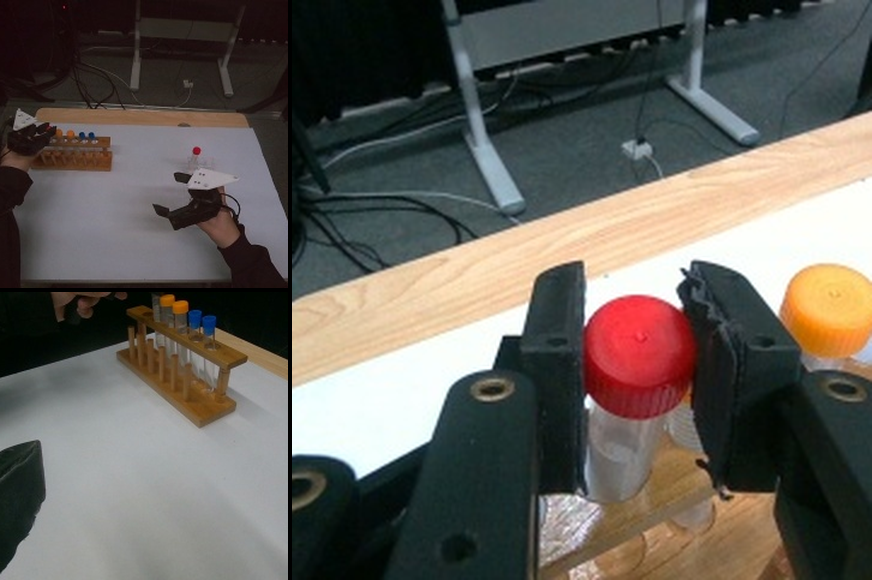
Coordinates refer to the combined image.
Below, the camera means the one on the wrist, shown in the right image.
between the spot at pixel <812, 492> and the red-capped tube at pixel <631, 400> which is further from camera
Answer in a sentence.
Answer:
Looking at the spot at pixel <812, 492> and the red-capped tube at pixel <631, 400>, the one further back is the red-capped tube at pixel <631, 400>.
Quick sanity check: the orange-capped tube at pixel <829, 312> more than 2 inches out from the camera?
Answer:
yes
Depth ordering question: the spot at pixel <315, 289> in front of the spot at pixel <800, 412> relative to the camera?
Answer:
no
